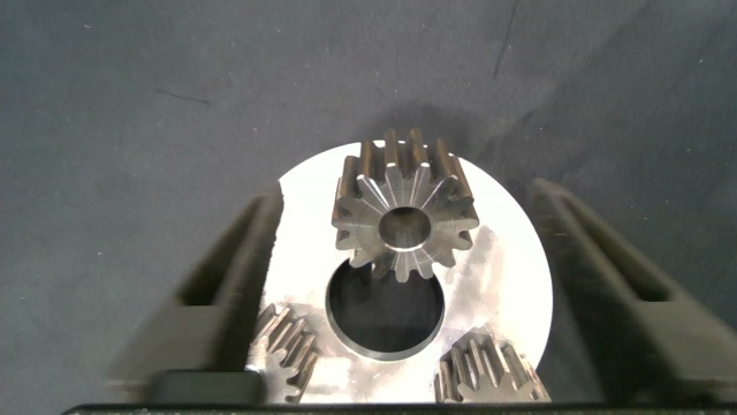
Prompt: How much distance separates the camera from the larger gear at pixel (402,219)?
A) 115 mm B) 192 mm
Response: A)

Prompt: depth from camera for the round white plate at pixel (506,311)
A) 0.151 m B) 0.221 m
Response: A)

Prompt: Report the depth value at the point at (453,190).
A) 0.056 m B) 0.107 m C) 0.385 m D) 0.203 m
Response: B)

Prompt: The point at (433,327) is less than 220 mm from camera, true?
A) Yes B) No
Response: A)

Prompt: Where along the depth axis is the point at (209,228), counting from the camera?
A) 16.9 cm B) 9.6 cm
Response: A)

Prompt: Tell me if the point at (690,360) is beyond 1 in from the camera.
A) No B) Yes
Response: B)

